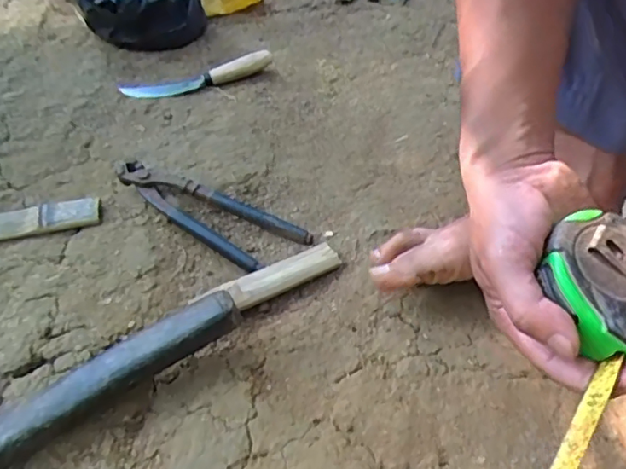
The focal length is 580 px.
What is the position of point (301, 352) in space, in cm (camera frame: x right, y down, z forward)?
(-1.0, 9.9, 48.7)

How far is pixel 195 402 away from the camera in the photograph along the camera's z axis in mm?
455

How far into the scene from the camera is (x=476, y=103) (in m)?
0.35

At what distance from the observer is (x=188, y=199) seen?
616 millimetres

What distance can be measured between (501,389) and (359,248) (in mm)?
185

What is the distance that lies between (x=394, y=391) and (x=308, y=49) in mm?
573

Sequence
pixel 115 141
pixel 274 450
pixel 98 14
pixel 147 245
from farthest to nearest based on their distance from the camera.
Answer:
1. pixel 98 14
2. pixel 115 141
3. pixel 147 245
4. pixel 274 450

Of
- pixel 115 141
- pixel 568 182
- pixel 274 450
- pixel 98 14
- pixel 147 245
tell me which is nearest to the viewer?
pixel 568 182

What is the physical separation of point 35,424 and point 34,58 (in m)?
0.66

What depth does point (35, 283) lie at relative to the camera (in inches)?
21.88

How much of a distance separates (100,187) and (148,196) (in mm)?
80

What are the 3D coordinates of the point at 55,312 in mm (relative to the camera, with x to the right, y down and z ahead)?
(-235, 71, 530)

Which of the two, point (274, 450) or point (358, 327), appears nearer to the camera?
point (274, 450)

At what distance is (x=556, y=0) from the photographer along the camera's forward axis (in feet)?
1.16

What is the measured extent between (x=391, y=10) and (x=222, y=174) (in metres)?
0.46

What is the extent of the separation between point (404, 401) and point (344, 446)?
6.0 cm

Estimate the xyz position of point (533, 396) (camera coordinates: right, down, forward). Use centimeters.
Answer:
(16.9, 12.5, 44.5)

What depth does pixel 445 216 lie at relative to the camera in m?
0.59

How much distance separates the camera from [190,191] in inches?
24.11

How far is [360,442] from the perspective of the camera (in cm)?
43.1

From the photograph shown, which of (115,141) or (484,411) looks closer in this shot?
(484,411)

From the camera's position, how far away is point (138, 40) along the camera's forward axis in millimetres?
850

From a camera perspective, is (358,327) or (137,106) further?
(137,106)
